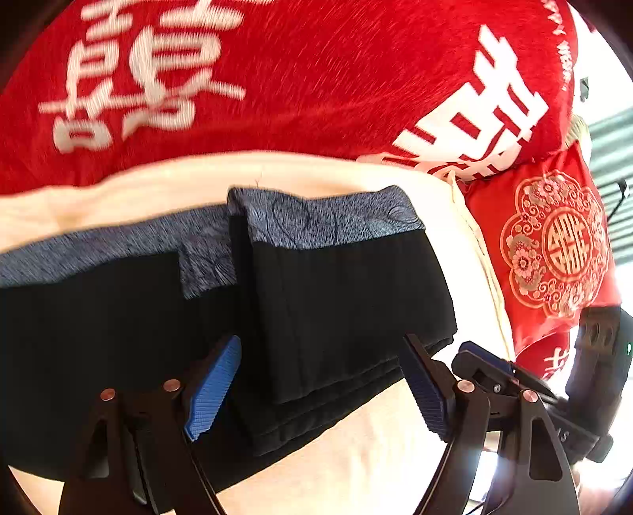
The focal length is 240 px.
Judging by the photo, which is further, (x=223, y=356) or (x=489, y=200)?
(x=489, y=200)

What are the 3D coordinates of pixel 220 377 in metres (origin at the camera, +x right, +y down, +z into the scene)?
(-0.039, 0.044, 0.086)

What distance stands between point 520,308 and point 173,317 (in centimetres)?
53.6

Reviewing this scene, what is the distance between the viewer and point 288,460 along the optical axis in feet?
0.505

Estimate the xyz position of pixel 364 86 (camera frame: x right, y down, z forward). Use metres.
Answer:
(0.042, -0.162, 0.169)

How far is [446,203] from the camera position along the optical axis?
37.9 cm

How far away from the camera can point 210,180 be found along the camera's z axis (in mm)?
196

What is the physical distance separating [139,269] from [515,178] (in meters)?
0.607

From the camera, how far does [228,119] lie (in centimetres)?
16.7

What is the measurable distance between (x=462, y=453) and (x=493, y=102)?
1.262ft

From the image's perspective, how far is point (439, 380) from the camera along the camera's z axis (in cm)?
7.1

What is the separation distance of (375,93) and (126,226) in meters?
0.238

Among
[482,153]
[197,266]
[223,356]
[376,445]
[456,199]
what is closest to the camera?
[223,356]

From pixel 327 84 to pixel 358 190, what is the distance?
135 millimetres

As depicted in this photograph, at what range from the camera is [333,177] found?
259 millimetres

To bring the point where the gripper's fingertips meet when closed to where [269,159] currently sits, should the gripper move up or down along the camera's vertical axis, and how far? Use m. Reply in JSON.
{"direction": "up", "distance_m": 0.143}

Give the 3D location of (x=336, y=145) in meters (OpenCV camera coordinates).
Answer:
(0.022, -0.138, 0.246)

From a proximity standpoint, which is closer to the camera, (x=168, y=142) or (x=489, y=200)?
(x=168, y=142)

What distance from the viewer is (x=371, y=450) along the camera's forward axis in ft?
0.609

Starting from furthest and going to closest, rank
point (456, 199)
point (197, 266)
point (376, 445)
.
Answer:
point (456, 199)
point (376, 445)
point (197, 266)

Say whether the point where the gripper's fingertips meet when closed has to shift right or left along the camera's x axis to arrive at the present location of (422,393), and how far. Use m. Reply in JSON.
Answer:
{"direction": "right", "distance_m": 0.040}

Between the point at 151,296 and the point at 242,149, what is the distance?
0.521 feet

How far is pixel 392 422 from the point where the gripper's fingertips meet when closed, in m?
0.163

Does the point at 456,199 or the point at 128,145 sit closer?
the point at 128,145

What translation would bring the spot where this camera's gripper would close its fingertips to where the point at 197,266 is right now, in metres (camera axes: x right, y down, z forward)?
(-0.074, -0.036, 0.008)

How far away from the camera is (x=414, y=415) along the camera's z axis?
0.222 m

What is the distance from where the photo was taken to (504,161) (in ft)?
1.143
